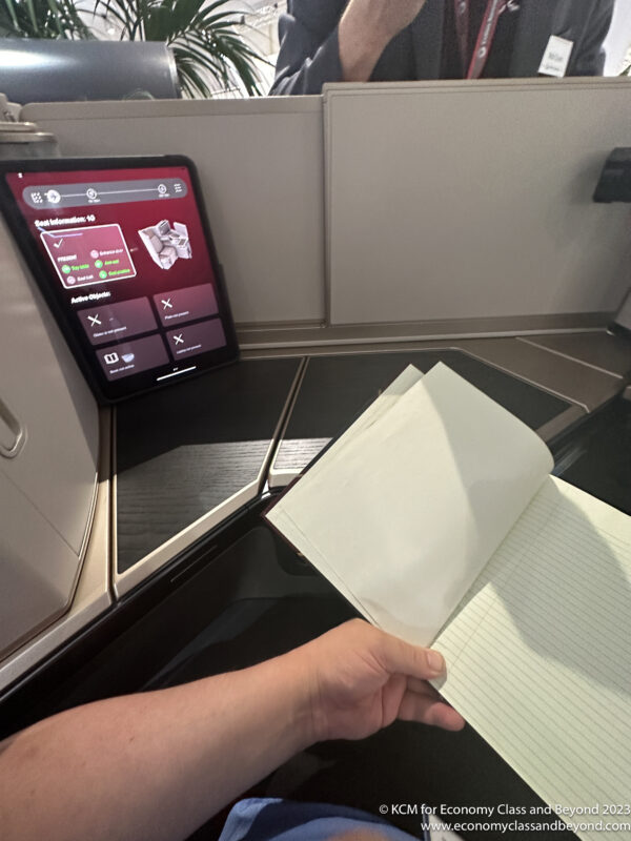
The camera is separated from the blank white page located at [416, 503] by 31.6 centimeters.
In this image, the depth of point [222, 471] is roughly 38.8 centimeters.
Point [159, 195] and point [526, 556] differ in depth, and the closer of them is point [526, 556].
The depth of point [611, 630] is 28.1 centimeters.
